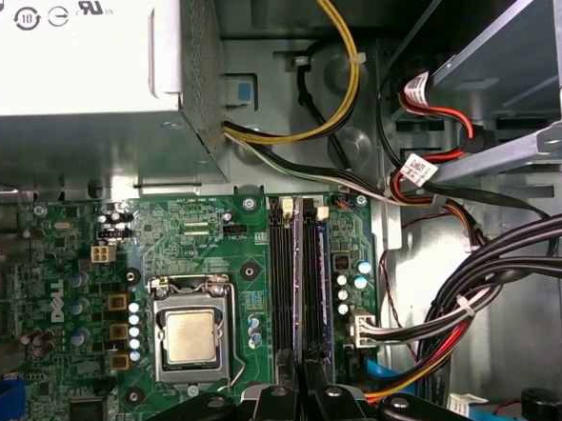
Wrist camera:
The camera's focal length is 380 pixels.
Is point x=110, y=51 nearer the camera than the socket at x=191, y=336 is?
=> yes
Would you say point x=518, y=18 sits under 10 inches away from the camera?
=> yes
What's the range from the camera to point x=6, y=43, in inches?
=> 4.0 inches
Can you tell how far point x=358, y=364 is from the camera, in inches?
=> 8.8 inches
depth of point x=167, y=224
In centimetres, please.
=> 24.1 centimetres
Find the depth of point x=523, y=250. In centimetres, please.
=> 18.9 centimetres
